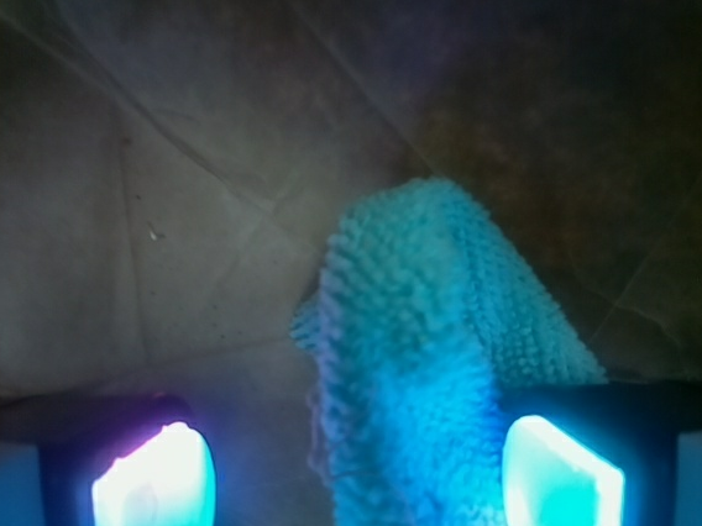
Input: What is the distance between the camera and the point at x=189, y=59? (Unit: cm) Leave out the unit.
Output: 7.2
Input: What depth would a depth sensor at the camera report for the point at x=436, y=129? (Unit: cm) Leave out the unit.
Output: 7.2
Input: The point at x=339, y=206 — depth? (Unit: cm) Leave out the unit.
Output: 8.5
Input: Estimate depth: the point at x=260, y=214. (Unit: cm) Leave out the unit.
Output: 8.3
